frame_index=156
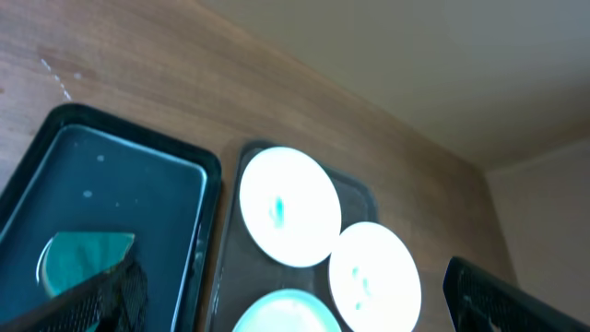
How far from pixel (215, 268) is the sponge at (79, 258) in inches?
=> My estimate is 5.7 inches.
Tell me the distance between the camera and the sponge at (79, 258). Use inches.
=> Estimated at 10.7 inches.
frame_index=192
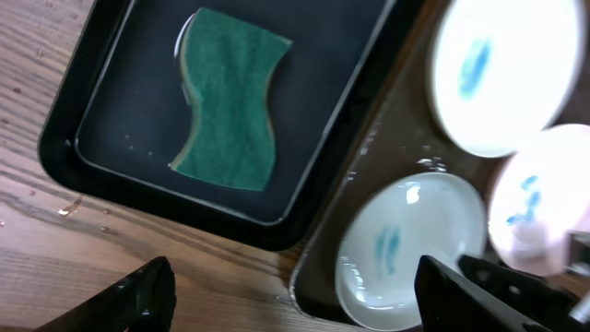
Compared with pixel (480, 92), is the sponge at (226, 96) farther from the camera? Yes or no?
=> No
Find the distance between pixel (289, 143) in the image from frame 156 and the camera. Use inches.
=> 20.7 inches, roughly.
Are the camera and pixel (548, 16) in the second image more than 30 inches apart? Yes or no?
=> No
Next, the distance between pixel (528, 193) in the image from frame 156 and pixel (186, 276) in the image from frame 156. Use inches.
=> Roughly 38.9 inches in a straight line.
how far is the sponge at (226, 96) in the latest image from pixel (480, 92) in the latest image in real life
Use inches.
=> 10.2 inches or so.
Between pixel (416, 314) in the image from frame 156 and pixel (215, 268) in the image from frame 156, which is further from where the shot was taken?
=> It would be pixel (416, 314) in the image from frame 156.
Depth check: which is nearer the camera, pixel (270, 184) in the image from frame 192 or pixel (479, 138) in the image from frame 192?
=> Pixel (270, 184) in the image from frame 192 is nearer the lens.
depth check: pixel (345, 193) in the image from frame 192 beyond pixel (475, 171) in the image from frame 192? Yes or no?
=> No
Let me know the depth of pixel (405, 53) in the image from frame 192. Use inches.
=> Depth: 10.5 inches.
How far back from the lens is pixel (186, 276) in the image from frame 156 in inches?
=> It's about 13.6 inches away.
